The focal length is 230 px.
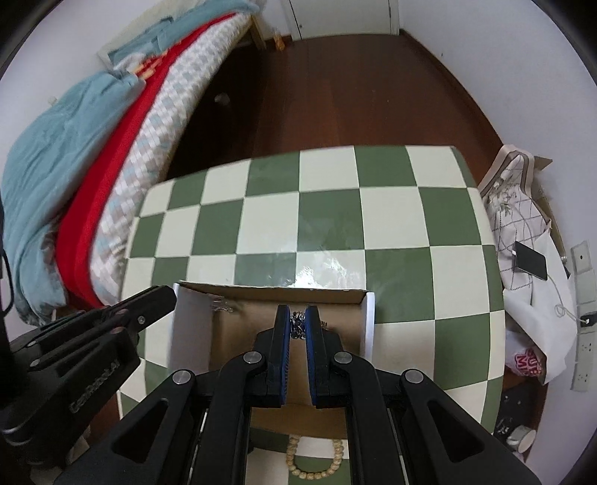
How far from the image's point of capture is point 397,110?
0.835 metres

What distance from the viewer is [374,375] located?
0.065 meters

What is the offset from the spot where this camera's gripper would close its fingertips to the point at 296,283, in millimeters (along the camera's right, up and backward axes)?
(-2, 5, -116)

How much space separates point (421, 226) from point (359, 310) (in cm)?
11.7

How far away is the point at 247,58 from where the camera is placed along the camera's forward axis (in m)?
1.347

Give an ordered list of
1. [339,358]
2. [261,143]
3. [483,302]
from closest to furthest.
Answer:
[339,358] < [483,302] < [261,143]

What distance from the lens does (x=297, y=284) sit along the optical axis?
0.244 meters

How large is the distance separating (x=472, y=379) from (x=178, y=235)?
0.423m

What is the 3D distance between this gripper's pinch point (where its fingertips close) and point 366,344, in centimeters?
5.7

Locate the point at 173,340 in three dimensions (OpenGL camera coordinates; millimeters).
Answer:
(-117, -83, -184)

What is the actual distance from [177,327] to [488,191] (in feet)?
2.316

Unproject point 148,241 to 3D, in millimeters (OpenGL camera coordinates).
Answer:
(-243, 19, -320)

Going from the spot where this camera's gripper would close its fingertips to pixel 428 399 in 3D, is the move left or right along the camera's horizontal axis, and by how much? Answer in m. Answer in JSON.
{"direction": "right", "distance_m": 0.039}

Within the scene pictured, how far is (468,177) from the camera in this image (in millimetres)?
233

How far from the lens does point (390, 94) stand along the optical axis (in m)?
0.879

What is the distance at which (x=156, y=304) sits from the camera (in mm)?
123

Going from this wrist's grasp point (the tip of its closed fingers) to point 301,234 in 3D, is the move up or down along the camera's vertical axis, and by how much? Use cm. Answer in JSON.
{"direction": "up", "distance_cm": 5.9}

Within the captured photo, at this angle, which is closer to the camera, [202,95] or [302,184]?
[302,184]

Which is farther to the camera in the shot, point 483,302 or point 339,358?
point 483,302

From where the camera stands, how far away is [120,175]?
38.5 cm

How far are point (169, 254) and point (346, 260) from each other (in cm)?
24.6

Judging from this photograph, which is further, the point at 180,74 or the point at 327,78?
the point at 327,78

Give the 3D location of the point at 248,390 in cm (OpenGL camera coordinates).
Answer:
(-1.6, -4.5, -6.4)

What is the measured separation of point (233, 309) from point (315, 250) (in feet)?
0.374

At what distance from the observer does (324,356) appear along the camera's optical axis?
8.1 cm

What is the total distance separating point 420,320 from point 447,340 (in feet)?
0.133

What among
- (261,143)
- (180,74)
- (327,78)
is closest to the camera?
(180,74)
